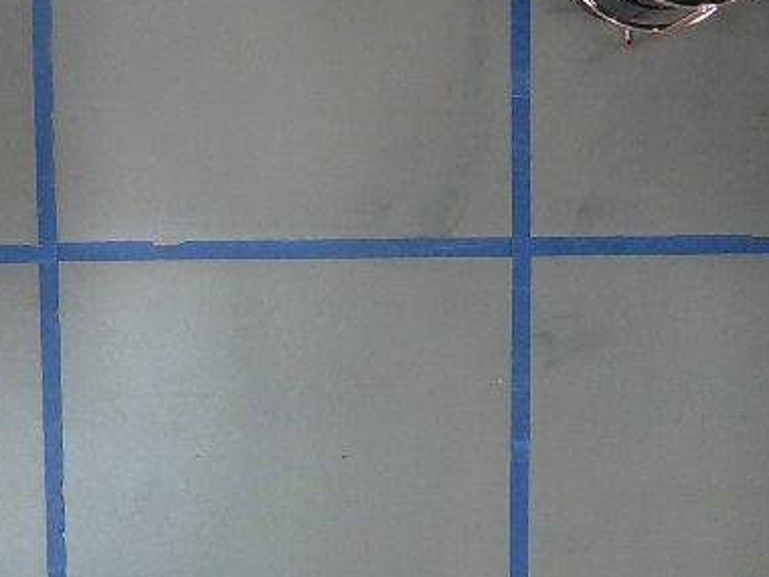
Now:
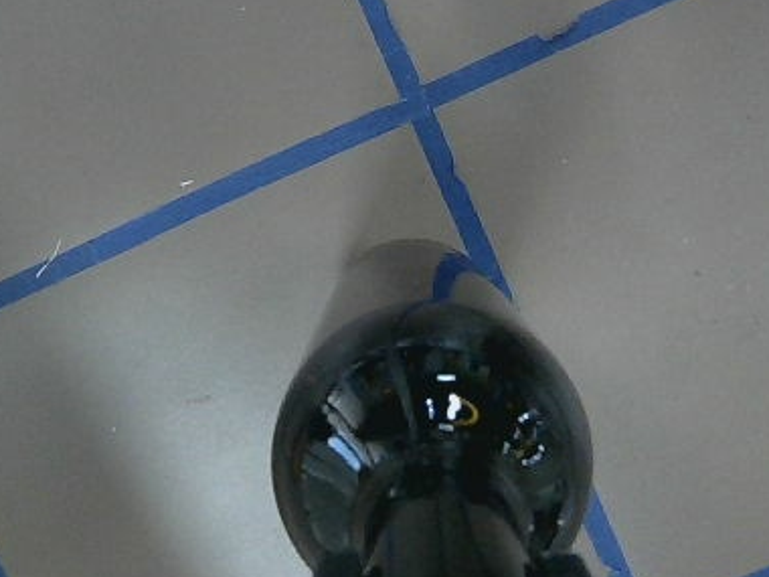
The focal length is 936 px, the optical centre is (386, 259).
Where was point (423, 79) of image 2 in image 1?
[60, 238]
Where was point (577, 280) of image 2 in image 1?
[112, 424]
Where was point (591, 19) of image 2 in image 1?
[194, 247]
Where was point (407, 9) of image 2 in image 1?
[68, 184]
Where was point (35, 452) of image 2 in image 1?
out of view
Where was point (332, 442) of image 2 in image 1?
out of view
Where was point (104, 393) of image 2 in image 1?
out of view
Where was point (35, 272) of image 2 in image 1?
out of view
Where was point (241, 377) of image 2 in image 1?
out of view
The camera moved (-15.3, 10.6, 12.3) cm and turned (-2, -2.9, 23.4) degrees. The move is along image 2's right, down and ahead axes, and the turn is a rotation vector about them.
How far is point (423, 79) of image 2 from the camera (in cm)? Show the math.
Same point in image 1: (60, 238)
Lens distortion: small
Corrected for the turn = (60, 238) rotated by (2, 2.9, -23.4) degrees = (123, 326)
Shift in x = 123 − 423 = -300 px
Pixels from centre = 123 − 386 = -263 px
Depth = (focal length × move right − pixels from centre × move ahead) ÷ shift = (936 × (-15.3) − (-263) × 12.3) ÷ (-300) = (-14320.8 − (-3234.9)) ÷ (-300) = -11085.9 ÷ (-300) = 37.0 cm
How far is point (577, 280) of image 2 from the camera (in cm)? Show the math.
Same point in image 1: (112, 424)
Lens distortion: small
Corrected for the turn = (112, 424) rotated by (2, 2.9, -23.4) degrees = (243, 474)
Shift in x = 243 − 577 = -334 px
Pixels from centre = 243 − 386 = -143 px
Depth = (focal length × move right − pixels from centre × move ahead) ÷ shift = (936 × (-15.3) − (-143) × 12.3) ÷ (-334) = (-14320.8 − (-1758.9)) ÷ (-334) = -12561.9 ÷ (-334) = 37.6 cm
